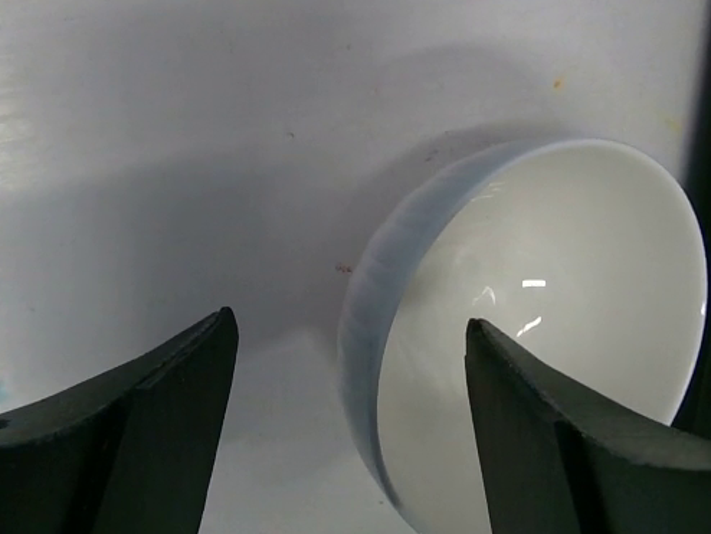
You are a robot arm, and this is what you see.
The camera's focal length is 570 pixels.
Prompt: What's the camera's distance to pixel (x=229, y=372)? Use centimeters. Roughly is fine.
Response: Estimated at 14 cm.

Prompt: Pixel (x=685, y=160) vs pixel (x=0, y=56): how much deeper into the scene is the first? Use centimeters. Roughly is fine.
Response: About 11 cm further away.

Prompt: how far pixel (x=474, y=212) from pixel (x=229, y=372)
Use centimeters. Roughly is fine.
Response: 10 cm or so.

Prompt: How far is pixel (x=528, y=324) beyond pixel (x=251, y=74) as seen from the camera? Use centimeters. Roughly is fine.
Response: Around 4 cm, I think.

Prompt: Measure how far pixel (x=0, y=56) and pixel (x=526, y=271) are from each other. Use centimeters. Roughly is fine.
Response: approx 16 cm

